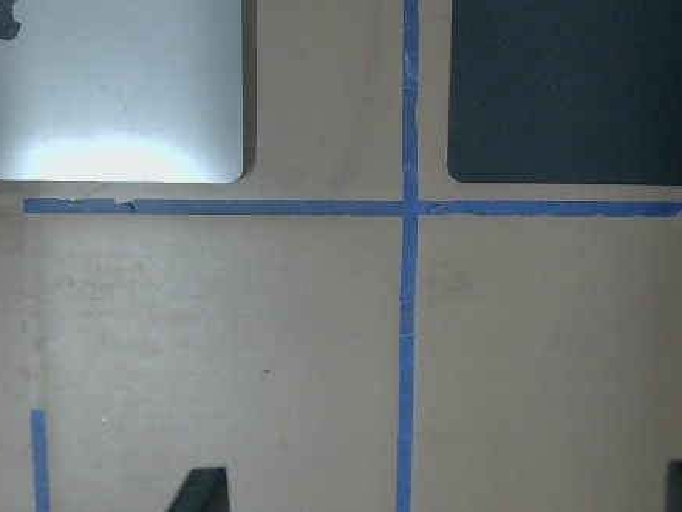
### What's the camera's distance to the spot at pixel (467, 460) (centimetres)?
Maybe 48.9 centimetres.

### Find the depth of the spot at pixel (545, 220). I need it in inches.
Somewhere near 18.0 inches.

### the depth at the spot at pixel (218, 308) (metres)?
0.482 metres or so.

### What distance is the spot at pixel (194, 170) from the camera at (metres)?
The spot at pixel (194, 170) sits about 0.458 metres away.

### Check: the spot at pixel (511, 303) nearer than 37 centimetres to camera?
no

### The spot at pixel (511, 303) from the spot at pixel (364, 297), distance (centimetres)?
Roughly 9.7 centimetres.

